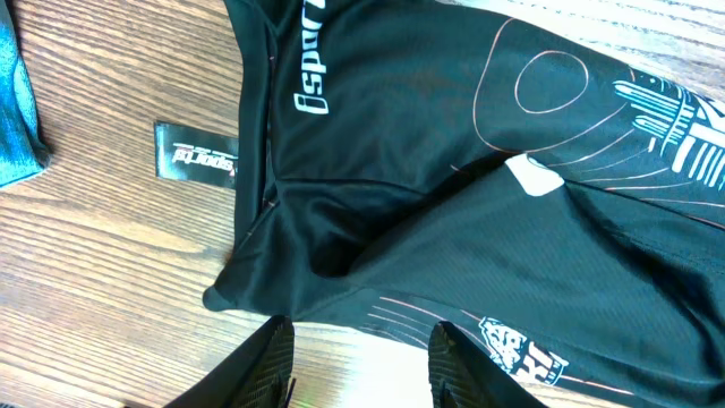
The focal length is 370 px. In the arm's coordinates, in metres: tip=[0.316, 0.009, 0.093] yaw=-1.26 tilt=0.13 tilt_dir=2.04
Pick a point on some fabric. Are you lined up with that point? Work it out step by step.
Fabric: at (482, 177)
Where the gripper would land: (386, 186)
Error right in the image ~ 0.043 m
Error up in the image ~ 0.009 m
Image right, in the arm's axes = (cos(yaw), sin(yaw)) = (cos(-1.26), sin(-1.26)) = (0.306, -0.952)
Image up, in the arm's axes = (-sin(yaw), cos(yaw)) = (0.952, 0.306)
Move = error right * image right + error up * image up = 0.043 * (0.306, -0.952) + 0.009 * (0.952, 0.306) = (0.022, -0.038) m
Target = tip + move = (0.316, 0.009) + (0.022, -0.038) = (0.338, -0.029) m
Distance to move = sqrt(0.022**2 + (-0.038)**2) = 0.044 m
Lined up (within 0.02 m)? 0.044 >= 0.02, so no
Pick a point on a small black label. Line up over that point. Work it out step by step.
Small black label: at (197, 153)
Where the gripper would land: (386, 186)
Error right in the image ~ -0.100 m
Error up in the image ~ 0.010 m
Image right, in the arm's axes = (cos(yaw), sin(yaw)) = (cos(-1.26), sin(-1.26)) = (0.306, -0.952)
Image up, in the arm's axes = (-sin(yaw), cos(yaw)) = (0.952, 0.306)
Move = error right * image right + error up * image up = -0.100 * (0.306, -0.952) + 0.010 * (0.952, 0.306) = (-0.021, 0.098) m
Target = tip + move = (0.316, 0.009) + (-0.021, 0.098) = (0.295, 0.107) m
Distance to move = sqrt((-0.021)**2 + 0.098**2) = 0.100 m
Lined up already (within 0.02 m)? 0.100 >= 0.02, so no
